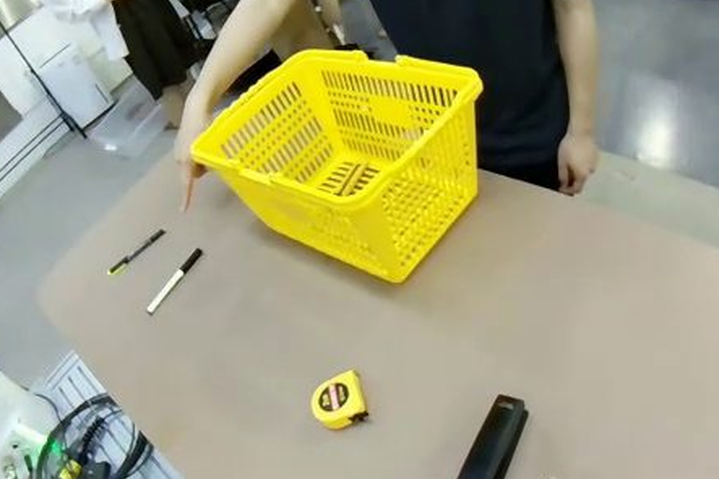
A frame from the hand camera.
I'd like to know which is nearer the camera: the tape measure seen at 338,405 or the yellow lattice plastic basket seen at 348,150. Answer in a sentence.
Out of the tape measure seen at 338,405 and the yellow lattice plastic basket seen at 348,150, closest to the camera is the tape measure.
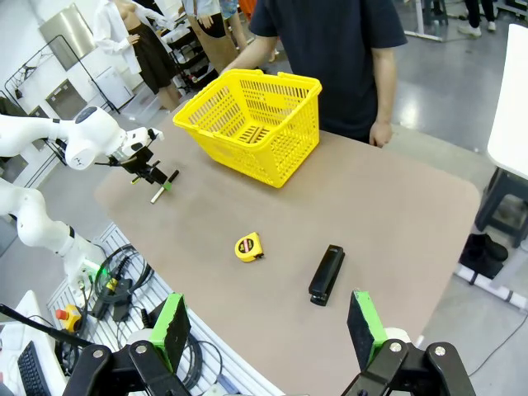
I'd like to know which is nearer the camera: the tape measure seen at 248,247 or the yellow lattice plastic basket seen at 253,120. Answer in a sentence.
Out of the tape measure seen at 248,247 and the yellow lattice plastic basket seen at 253,120, closest to the camera is the tape measure.
